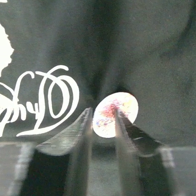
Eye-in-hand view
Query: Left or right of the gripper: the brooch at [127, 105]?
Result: I'd say right.
